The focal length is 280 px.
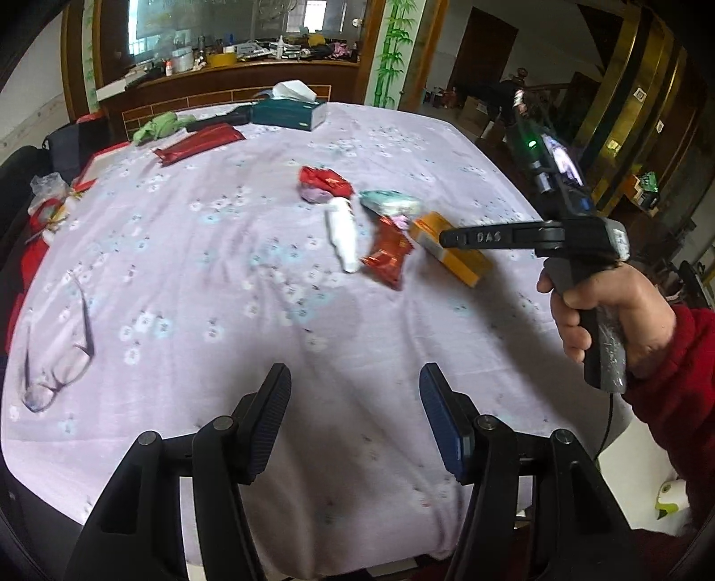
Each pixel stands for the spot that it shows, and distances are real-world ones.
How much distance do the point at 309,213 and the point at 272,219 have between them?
4.6 cm

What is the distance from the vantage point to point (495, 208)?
1.379ft

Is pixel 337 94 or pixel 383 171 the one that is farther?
pixel 337 94

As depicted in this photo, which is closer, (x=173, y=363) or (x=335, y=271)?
(x=173, y=363)

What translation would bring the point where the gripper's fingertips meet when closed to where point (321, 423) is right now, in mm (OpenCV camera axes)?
(-26, 61, 63)

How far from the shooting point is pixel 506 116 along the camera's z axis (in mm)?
2310

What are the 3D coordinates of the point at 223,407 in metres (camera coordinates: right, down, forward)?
(-0.105, 0.087, 0.187)

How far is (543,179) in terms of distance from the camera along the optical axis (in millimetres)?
146

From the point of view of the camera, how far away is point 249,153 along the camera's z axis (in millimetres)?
405

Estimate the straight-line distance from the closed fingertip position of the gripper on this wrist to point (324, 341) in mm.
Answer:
108

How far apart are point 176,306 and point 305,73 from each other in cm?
104.6

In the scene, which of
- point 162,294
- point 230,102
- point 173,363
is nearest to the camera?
point 173,363

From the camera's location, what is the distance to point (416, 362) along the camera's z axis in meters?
0.236

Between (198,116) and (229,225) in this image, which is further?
(198,116)

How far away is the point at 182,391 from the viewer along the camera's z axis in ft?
0.610

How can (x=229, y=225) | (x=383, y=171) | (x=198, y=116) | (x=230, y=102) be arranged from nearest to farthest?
1. (x=229, y=225)
2. (x=383, y=171)
3. (x=198, y=116)
4. (x=230, y=102)

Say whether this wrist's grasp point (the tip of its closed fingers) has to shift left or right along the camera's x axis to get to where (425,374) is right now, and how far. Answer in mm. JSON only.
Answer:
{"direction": "right", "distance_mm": 29}

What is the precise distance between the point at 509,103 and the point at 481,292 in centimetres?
321.3

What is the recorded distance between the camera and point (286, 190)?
1.155 ft

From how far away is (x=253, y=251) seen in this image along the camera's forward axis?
0.281 meters

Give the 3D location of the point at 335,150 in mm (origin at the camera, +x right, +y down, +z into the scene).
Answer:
(-36, -263, 443)

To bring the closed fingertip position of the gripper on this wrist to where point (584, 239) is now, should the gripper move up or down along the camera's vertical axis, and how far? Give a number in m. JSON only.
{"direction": "up", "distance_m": 0.072}

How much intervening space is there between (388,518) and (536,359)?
22.6 cm

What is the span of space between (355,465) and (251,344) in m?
0.131

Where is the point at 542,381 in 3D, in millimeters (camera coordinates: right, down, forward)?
(202, 91, 238)

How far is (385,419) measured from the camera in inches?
7.94

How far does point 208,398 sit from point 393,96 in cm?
139.8
